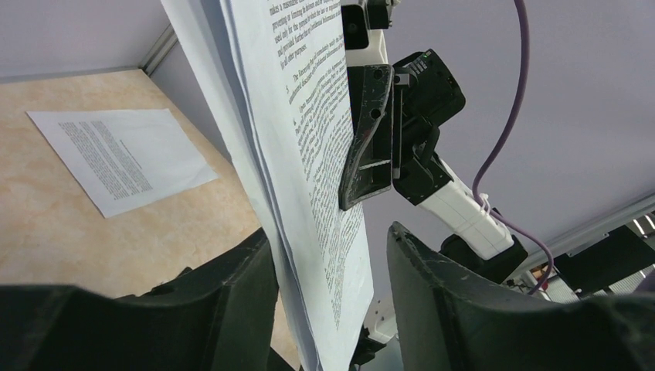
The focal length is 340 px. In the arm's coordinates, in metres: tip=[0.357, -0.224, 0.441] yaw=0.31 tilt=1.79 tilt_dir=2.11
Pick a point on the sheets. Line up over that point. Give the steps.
Sheets: pixel (309, 178)
Where the gripper would land: (306, 249)
Offset right in the picture ≈ -0.018 m
Offset up in the picture ≈ 0.024 m
Picture right, in the arm's axes = (cos(yaw), sin(yaw)) = (cos(0.31), sin(0.31)) = (0.952, 0.305)
Picture up, in the arm's axes = (-sin(yaw), cos(yaw)) = (-0.305, 0.952)
Move = offset right * picture right + offset up * picture up = -0.018 * (0.952, 0.305) + 0.024 * (-0.305, 0.952) = (-0.024, 0.017) m
Target = tip + move = (0.357, -0.224) + (-0.024, 0.017) = (0.333, -0.207) m
Distance to move = sqrt((-0.024)^2 + 0.017^2) = 0.029 m
Lined up before the move (within 0.02 m)? 0.029 >= 0.02, so no
